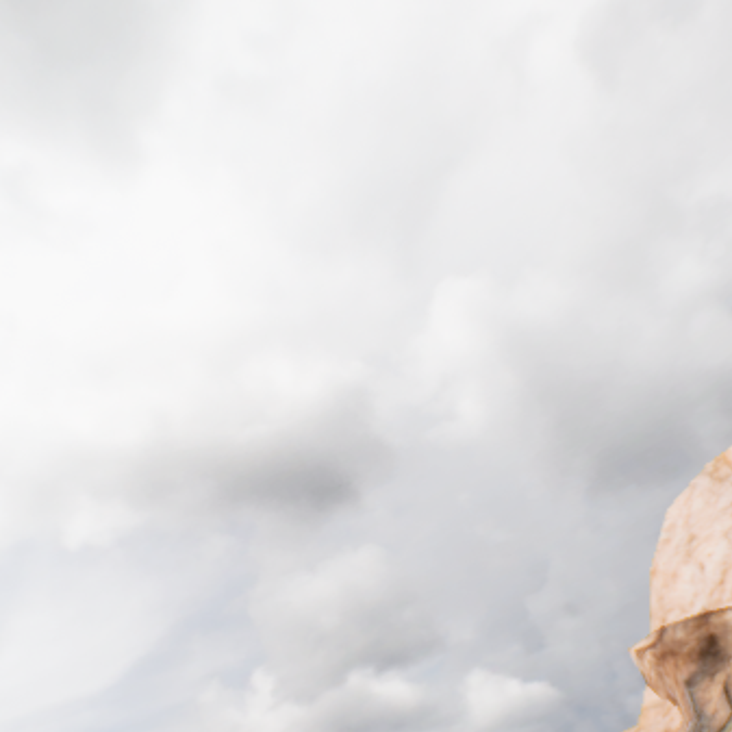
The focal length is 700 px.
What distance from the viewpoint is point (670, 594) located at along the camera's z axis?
39.9 metres

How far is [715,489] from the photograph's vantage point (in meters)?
41.1

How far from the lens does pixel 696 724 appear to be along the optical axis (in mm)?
32511

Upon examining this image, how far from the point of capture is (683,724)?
34328 mm

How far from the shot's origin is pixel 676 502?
43.7m

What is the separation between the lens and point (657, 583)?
135ft

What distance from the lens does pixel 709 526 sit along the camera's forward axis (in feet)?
130
